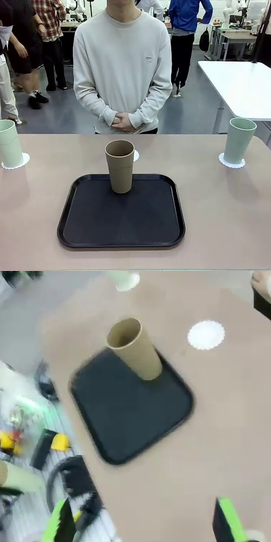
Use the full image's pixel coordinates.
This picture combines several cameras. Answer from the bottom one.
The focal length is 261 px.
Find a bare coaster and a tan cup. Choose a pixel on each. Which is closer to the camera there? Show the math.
Bare coaster: pixel (205, 333), depth ~ 63.0 cm
Tan cup: pixel (134, 346), depth ~ 51.0 cm
Depths: 51.0 < 63.0
Closer to the camera: tan cup
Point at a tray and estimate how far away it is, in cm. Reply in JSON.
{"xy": [131, 404], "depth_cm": 64.6}
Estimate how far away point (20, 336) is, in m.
2.613
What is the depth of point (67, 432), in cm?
89.8
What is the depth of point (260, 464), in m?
0.483
